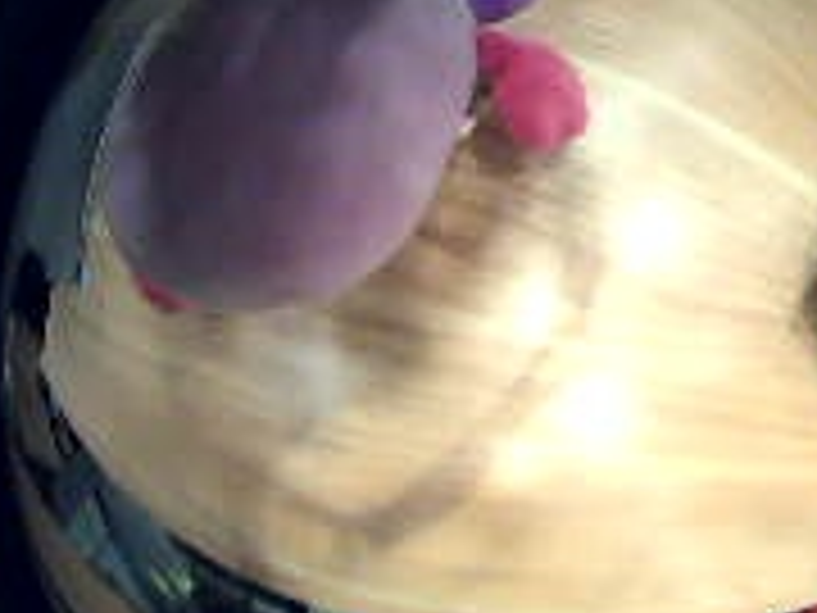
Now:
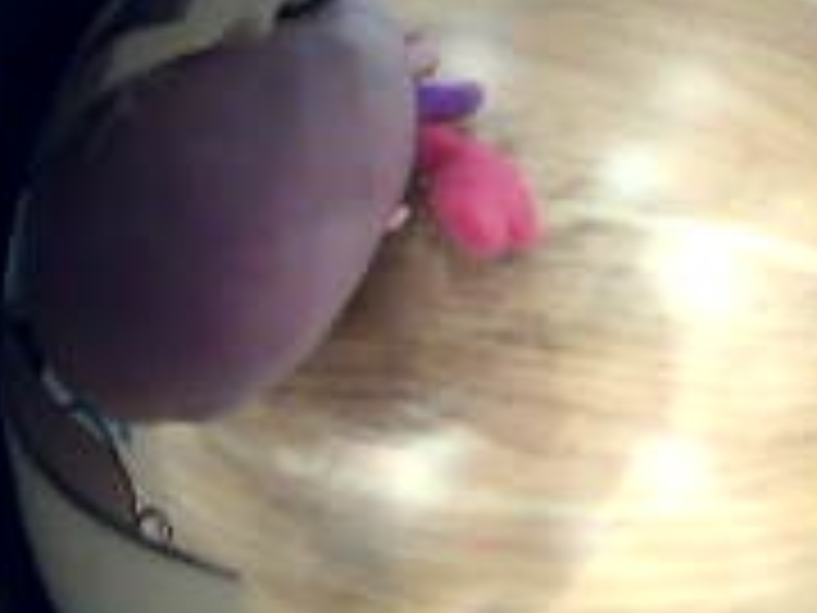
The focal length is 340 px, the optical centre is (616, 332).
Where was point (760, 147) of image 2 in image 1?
[730, 51]
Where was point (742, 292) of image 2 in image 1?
[689, 160]
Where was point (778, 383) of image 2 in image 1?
[708, 250]
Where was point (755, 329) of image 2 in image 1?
[695, 194]
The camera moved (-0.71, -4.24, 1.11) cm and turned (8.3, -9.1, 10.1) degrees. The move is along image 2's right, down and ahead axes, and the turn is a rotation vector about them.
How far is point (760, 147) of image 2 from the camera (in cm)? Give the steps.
Same point in image 1: (730, 51)
Lens distortion: too large to triangulate
Depth by eye: about 11.7 cm
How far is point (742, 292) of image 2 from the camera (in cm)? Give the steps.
Same point in image 1: (689, 160)
Lens distortion: too large to triangulate
Depth by eye: about 11.9 cm
